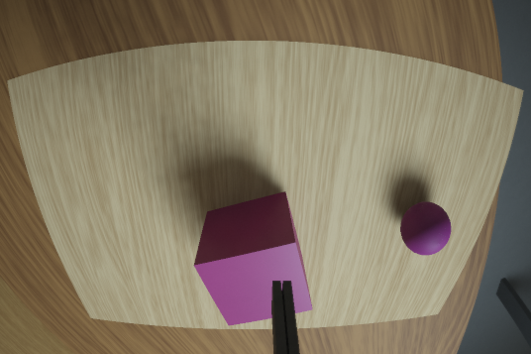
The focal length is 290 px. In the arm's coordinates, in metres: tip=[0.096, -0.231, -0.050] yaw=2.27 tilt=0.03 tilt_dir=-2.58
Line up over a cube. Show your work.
Cube: pixel (251, 258)
Where the gripper would land: (276, 253)
Error right in the picture ≈ -0.013 m
Error up in the picture ≈ -0.003 m
Picture right, in the arm's axes = (cos(yaw), sin(yaw)) = (cos(2.27), sin(2.27)) = (-0.644, 0.765)
Picture up, in the arm's axes = (-sin(yaw), cos(yaw)) = (-0.765, -0.644)
Move = error right × picture right + error up × picture up = -0.013 × (-0.644, 0.765) + (-0.003) × (-0.765, -0.644) = (0.011, -0.008) m
New position = tip + move = (0.096, -0.231) + (0.011, -0.008) = (0.107, -0.239) m
Distance to move = √(0.011² + (-0.008)²) = 0.014 m
Already lined up (within 0.02 m)? 0.014 < 0.02, so yes
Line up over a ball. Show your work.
Ball: pixel (425, 228)
Where the gripper would land: (276, 253)
Error right in the picture ≈ 0.105 m
Error up in the picture ≈ -0.003 m
Picture right, in the arm's axes = (cos(yaw), sin(yaw)) = (cos(2.27), sin(2.27)) = (-0.644, 0.765)
Picture up, in the arm's axes = (-sin(yaw), cos(yaw)) = (-0.765, -0.644)
Move = error right × picture right + error up × picture up = 0.105 × (-0.644, 0.765) + (-0.003) × (-0.765, -0.644) = (-0.065, 0.082) m
New position = tip + move = (0.096, -0.231) + (-0.065, 0.082) = (0.031, -0.149) m
Distance to move = √((-0.065)² + 0.082²) = 0.105 m
Already lined up (within 0.02 m)? 0.105 ≥ 0.02, so no
